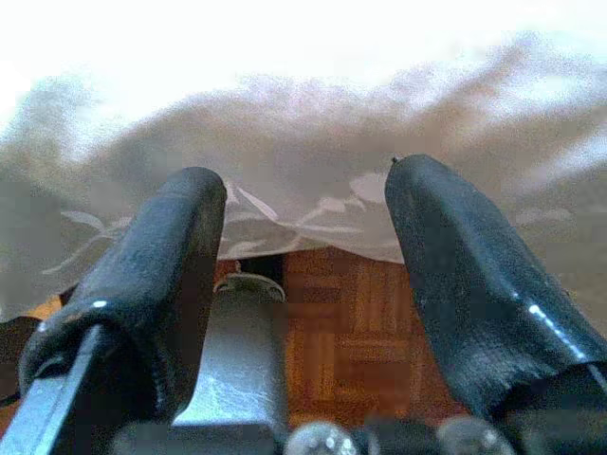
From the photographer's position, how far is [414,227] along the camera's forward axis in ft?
0.269

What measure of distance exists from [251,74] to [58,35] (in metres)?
0.055

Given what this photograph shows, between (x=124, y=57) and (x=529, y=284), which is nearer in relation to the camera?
(x=529, y=284)

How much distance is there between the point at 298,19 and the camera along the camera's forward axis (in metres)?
0.105

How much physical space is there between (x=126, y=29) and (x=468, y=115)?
0.100 metres

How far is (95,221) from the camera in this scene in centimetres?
16.7

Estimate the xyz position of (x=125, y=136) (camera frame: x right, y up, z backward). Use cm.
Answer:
(-5.9, 2.8, -12.1)

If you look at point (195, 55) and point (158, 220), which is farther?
point (195, 55)

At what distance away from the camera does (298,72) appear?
10.8 centimetres

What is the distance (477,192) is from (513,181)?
6.3 centimetres

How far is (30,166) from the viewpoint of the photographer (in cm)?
13.5

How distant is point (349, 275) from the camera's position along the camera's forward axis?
0.683 m

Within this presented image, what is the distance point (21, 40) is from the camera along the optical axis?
0.351ft

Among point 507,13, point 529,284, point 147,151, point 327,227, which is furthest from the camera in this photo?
point 327,227

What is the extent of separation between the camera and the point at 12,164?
0.442ft

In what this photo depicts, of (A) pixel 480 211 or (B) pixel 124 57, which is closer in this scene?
(A) pixel 480 211

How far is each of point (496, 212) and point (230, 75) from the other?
81mm

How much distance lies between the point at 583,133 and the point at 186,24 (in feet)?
0.391

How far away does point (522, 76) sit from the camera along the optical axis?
0.104 m

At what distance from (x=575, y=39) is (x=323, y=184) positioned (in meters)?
0.083

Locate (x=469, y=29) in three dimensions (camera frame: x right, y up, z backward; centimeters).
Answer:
(4.3, 5.1, -10.1)

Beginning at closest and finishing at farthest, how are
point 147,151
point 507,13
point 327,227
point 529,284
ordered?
point 529,284 → point 507,13 → point 147,151 → point 327,227

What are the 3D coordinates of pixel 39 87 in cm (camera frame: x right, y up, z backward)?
(-8.2, 4.1, -11.4)
